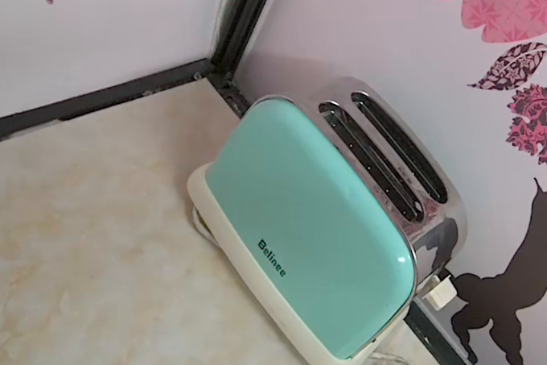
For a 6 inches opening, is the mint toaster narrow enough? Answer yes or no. no
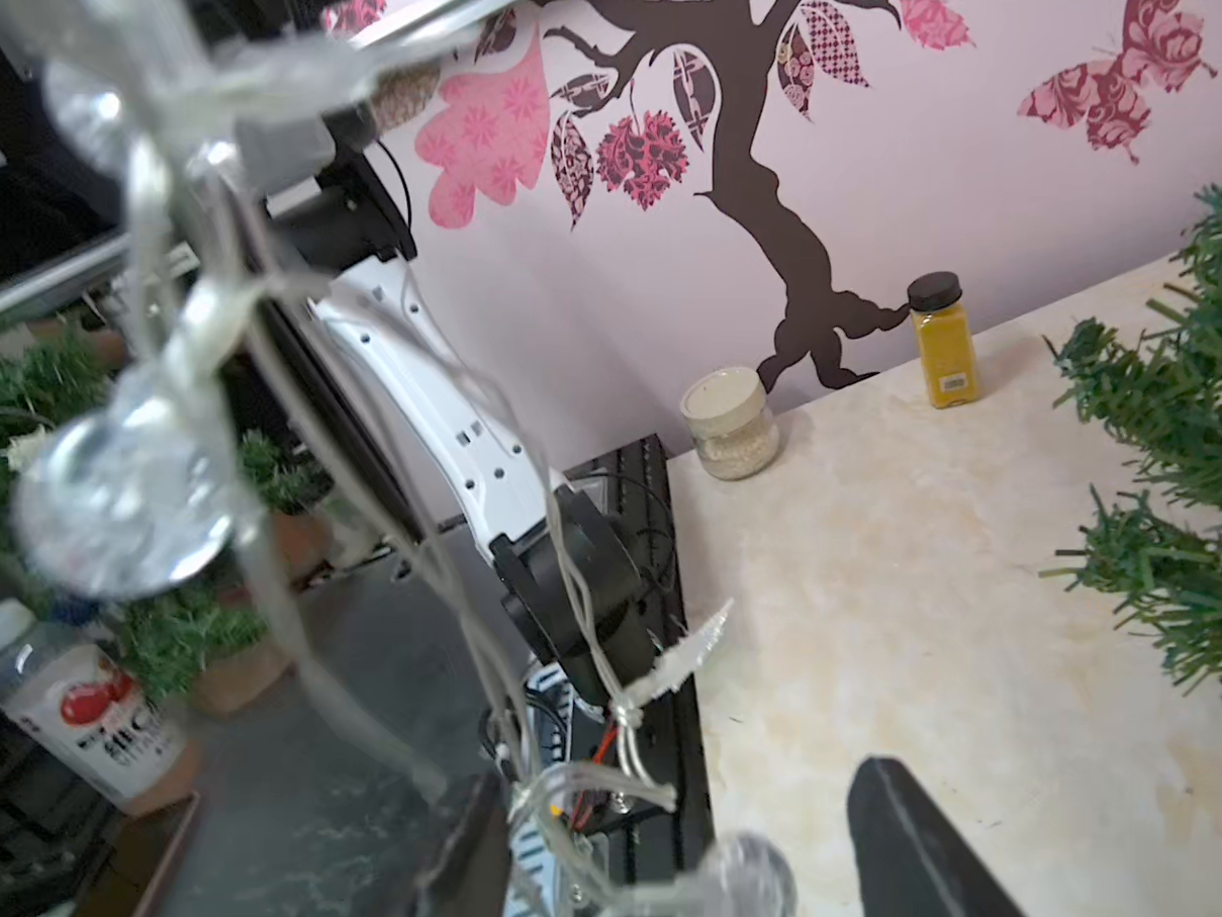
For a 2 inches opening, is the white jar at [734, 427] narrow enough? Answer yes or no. no
